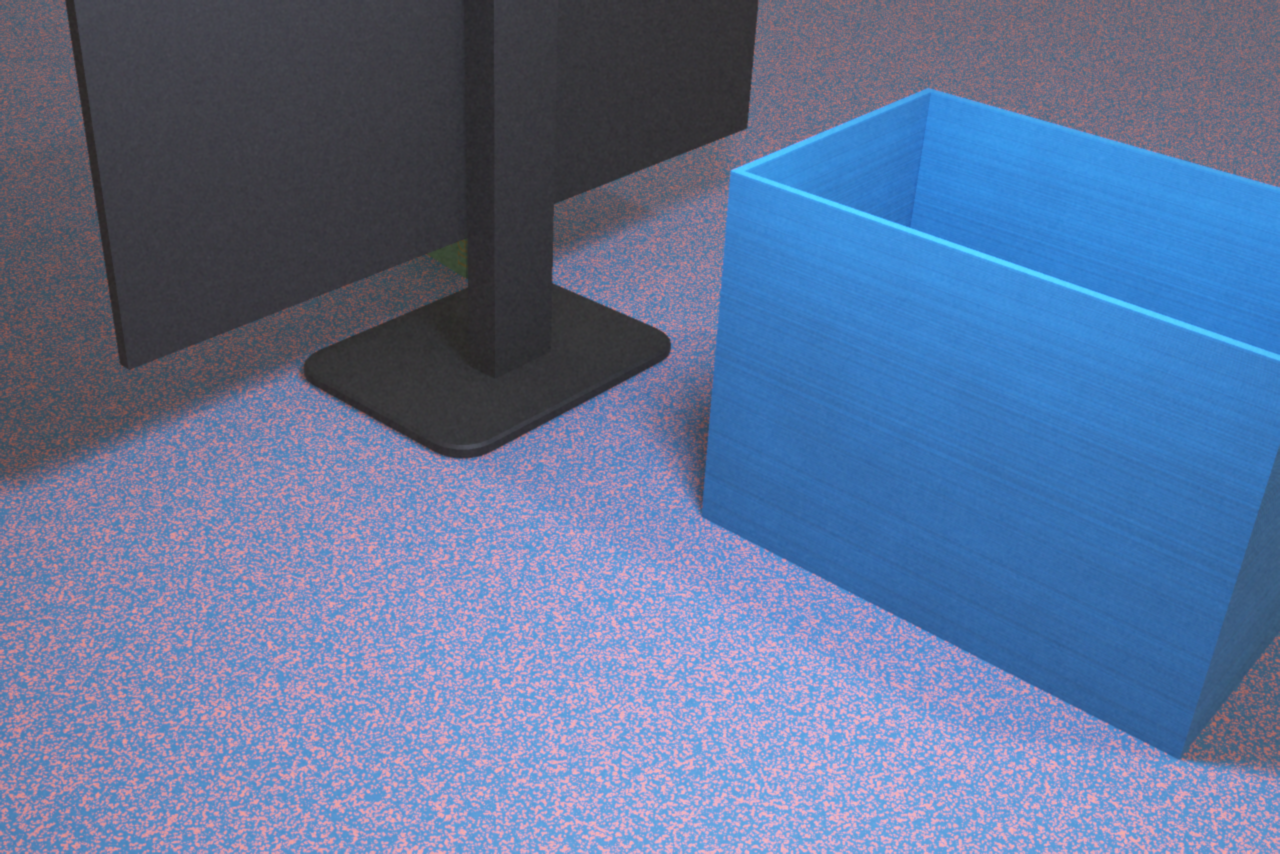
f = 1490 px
Q: Depth check: which is nearer the camera, the monitor at column 390, row 170 or pixel column 1132, row 843?
A: Pixel column 1132, row 843
Q: Say which is more distant from the camera: pixel column 913, row 377 or pixel column 100, row 295.
A: Pixel column 100, row 295
Q: Is pixel column 989, row 490 less than 1000 mm away from where the picture was taken?
A: Yes
